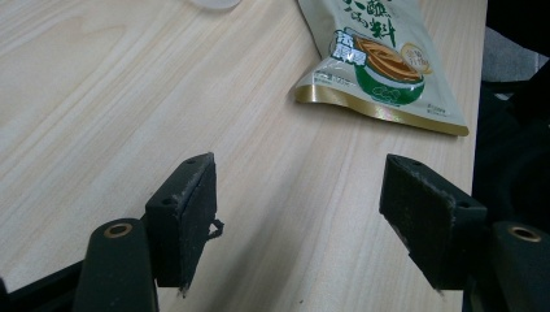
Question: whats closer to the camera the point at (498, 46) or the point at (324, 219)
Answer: point at (324, 219)

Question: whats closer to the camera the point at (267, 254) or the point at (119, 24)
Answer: point at (267, 254)

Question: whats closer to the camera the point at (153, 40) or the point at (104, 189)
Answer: point at (104, 189)

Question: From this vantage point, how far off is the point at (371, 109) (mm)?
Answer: 171

